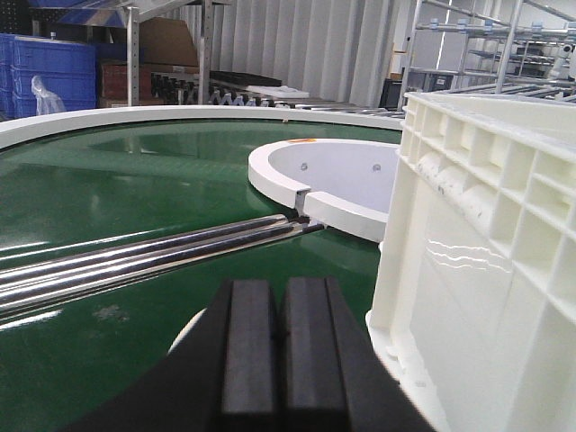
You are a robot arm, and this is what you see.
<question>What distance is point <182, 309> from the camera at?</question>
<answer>43.7 centimetres</answer>
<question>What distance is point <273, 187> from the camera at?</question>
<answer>73.5 centimetres</answer>
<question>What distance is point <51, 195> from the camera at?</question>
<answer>69.2 centimetres</answer>
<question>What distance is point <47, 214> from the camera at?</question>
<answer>62.1 centimetres</answer>
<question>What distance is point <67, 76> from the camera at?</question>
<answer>243.8 centimetres</answer>
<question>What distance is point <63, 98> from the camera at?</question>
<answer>245.7 centimetres</answer>
